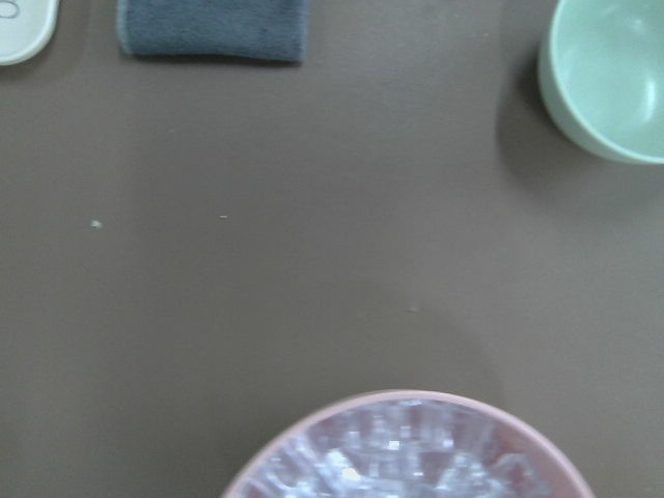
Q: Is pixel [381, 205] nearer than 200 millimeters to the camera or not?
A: no
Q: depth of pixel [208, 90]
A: 326 millimeters
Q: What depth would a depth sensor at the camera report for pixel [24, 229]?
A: 317 millimeters
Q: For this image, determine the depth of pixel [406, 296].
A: 325 millimeters
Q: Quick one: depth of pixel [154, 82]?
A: 325 millimeters
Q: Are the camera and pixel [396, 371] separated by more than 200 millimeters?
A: yes
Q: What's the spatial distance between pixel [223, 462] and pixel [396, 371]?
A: 128 millimeters
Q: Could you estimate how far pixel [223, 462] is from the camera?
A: 315 millimeters
